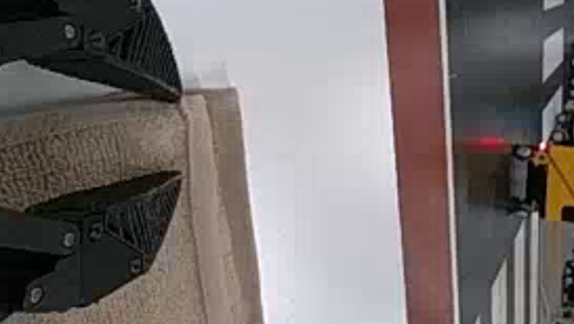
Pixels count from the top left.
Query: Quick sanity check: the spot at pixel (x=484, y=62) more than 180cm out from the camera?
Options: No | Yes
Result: Yes
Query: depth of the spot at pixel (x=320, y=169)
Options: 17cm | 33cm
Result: 33cm
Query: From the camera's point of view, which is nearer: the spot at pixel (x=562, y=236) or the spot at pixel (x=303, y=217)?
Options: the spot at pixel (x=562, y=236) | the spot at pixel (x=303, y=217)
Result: the spot at pixel (x=303, y=217)
